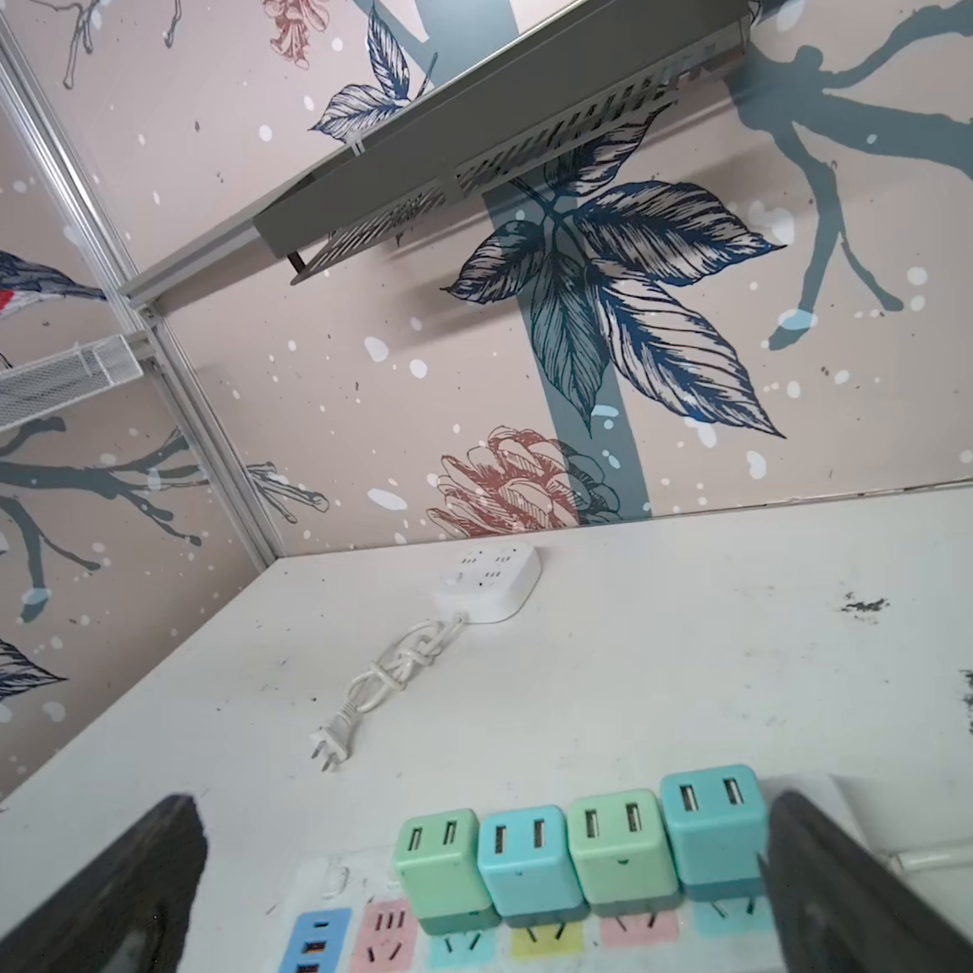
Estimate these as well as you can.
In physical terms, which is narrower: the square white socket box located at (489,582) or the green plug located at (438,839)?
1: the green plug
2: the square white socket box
1: the green plug
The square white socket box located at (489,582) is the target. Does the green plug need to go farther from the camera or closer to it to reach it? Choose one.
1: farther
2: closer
1: farther
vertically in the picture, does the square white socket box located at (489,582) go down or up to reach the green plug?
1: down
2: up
1: down
